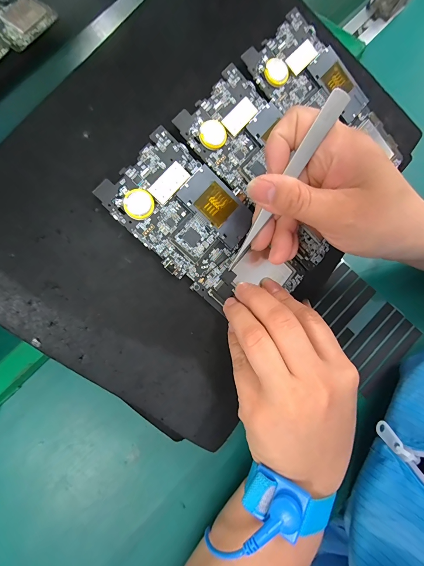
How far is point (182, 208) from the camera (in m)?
0.204
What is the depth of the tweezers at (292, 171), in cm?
18.2
